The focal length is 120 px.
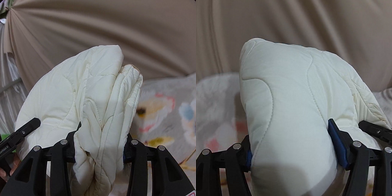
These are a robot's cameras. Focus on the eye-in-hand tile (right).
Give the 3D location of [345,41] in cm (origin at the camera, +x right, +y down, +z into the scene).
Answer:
(18.3, -20.0, 34.9)

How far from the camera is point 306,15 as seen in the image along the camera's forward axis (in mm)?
263

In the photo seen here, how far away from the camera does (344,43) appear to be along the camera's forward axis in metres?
0.352

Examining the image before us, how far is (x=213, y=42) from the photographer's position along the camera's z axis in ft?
0.827

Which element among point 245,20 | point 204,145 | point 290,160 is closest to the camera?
point 290,160

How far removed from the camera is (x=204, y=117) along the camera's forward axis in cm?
23.0

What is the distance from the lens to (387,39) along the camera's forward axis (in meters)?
0.372

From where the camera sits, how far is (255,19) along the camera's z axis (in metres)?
0.245

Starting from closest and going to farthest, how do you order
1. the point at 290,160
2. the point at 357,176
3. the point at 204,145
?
the point at 357,176 → the point at 290,160 → the point at 204,145

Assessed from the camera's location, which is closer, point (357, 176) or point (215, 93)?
point (357, 176)

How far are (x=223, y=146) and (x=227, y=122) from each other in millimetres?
64

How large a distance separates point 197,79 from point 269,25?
0.307 metres

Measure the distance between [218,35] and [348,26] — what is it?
1.397 feet

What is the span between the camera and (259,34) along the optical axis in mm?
273

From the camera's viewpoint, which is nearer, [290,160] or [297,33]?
[290,160]

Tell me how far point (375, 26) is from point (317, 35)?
31.2 centimetres

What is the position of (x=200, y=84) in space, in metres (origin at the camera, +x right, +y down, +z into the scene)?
(-0.304, -0.038, 0.281)

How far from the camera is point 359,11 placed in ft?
0.929

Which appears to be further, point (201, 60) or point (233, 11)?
point (201, 60)

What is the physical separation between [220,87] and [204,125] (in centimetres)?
12.5

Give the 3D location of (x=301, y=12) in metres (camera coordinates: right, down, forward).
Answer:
(0.020, -0.238, 0.256)

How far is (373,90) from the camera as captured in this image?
0.562 meters
